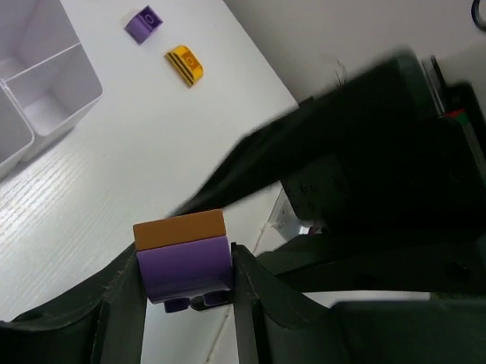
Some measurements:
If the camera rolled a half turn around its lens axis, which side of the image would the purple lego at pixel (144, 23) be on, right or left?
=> Right
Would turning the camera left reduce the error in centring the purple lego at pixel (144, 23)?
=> Yes
